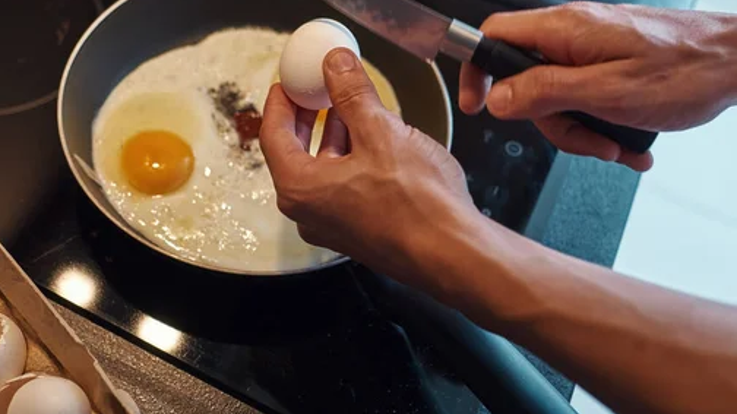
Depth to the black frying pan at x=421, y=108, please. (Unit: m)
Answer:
0.818 metres
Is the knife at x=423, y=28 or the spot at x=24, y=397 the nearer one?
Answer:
the spot at x=24, y=397
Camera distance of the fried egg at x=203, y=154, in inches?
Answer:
31.3 inches
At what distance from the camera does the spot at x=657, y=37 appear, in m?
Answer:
0.684 metres
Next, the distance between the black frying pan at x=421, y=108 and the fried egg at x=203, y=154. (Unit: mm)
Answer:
143 millimetres
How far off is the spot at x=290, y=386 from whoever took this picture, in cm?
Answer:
69.1 centimetres
